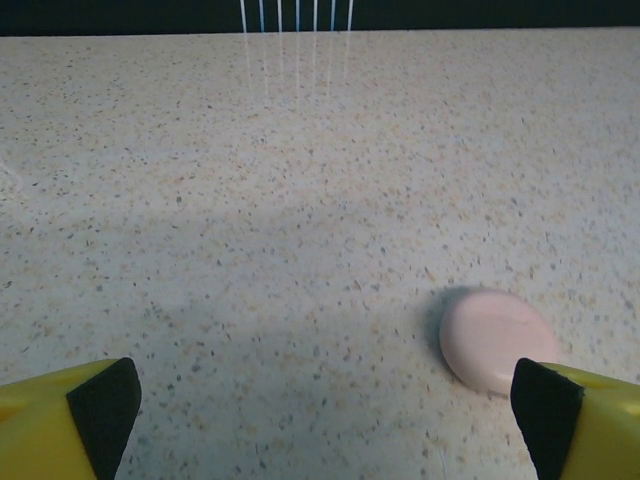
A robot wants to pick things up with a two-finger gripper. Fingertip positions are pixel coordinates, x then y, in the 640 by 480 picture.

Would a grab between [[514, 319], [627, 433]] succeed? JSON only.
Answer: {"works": false, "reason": "finger_hits_object"}

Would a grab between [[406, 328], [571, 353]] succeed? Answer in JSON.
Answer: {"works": true}

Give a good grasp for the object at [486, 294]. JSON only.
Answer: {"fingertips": [[426, 296], [556, 396]]}

